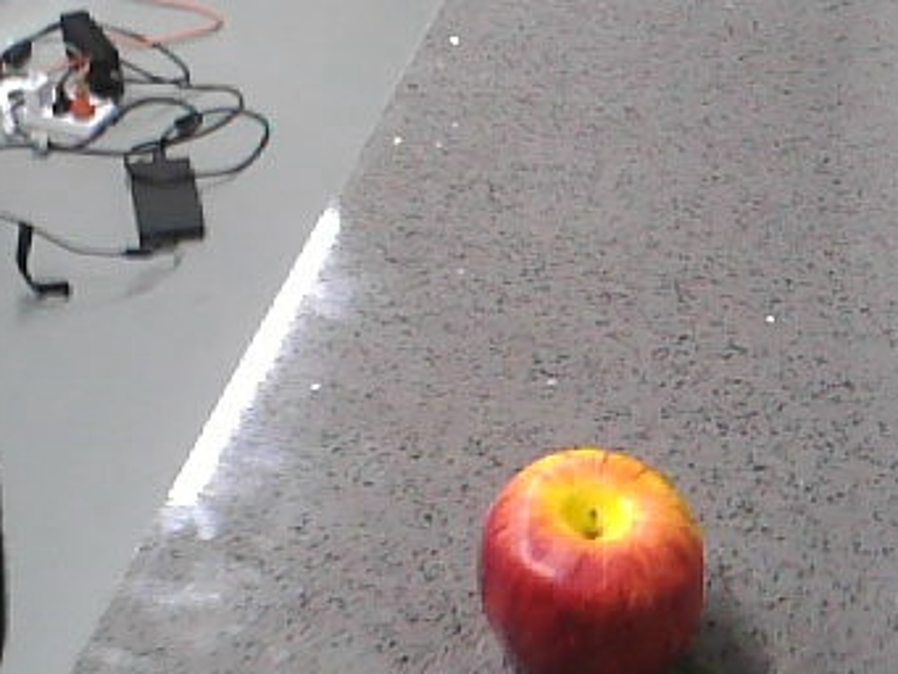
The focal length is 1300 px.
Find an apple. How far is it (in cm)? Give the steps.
Position in the image: (591, 562)
Edges: (480, 572), (701, 572)
Span in pixels = 701 − 480 = 221 px
Real span ≈ 6.8 cm
Distance = focal length × real span / span in pixels = 1300 × 6.8 / 221 = 40.0 cm
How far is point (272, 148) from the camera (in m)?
2.233
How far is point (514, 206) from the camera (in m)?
0.647
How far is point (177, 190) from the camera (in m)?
2.095
